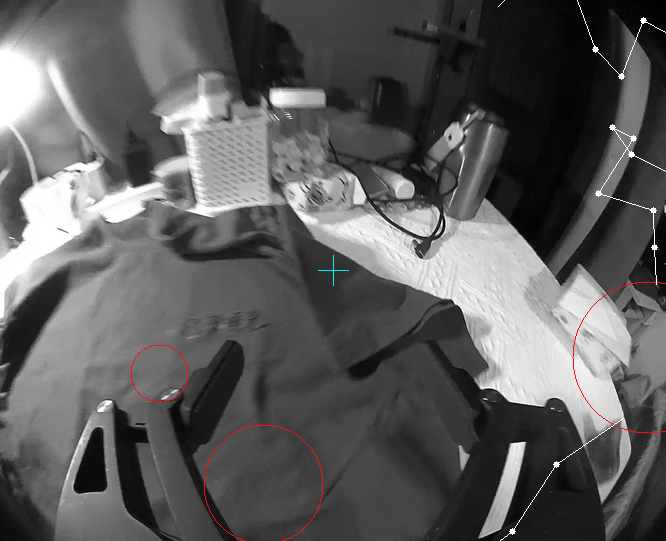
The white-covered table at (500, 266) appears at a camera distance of 0.273 m.
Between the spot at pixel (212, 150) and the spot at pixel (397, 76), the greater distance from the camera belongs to the spot at pixel (397, 76).
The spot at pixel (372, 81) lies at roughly 0.368 m from the camera.
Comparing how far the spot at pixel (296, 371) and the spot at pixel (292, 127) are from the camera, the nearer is the spot at pixel (296, 371).
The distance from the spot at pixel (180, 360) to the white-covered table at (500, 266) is 0.355 m.
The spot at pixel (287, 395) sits 0.155 m from the camera.
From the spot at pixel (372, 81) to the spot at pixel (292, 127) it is 0.243 m.
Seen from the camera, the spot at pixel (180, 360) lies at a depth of 0.162 m.
